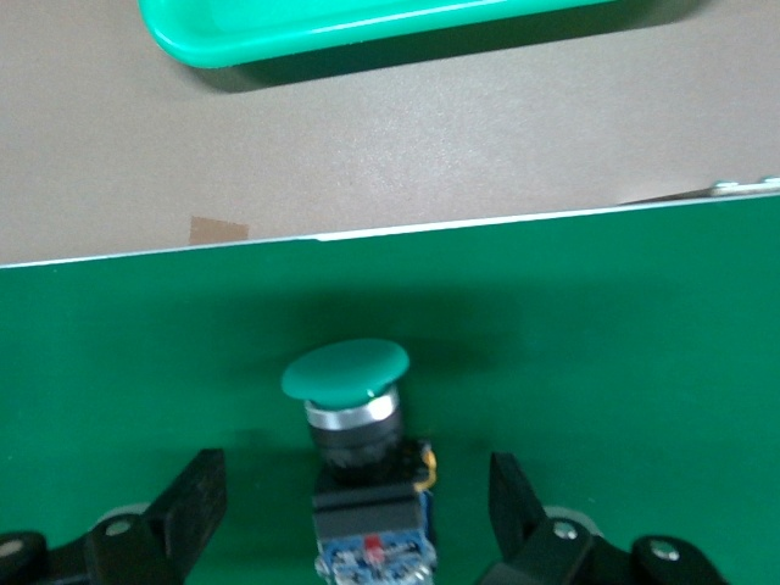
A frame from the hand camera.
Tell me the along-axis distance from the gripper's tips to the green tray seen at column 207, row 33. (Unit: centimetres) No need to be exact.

about 6 cm

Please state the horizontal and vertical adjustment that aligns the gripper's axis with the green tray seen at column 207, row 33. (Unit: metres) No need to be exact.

0.07 m to the left and 0.17 m up

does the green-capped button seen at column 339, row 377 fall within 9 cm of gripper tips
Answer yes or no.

yes

